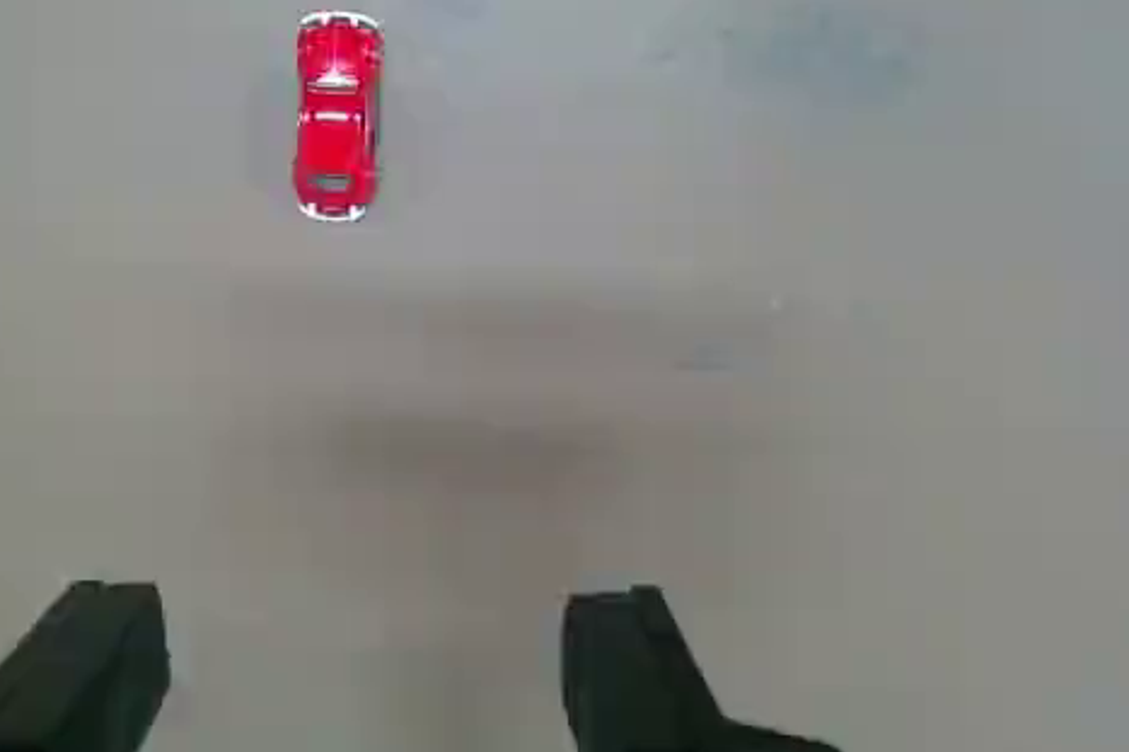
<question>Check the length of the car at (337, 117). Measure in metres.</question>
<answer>0.116 m.</answer>
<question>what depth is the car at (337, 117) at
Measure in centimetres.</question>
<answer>51.0 cm or so.</answer>
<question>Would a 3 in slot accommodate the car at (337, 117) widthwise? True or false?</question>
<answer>true</answer>
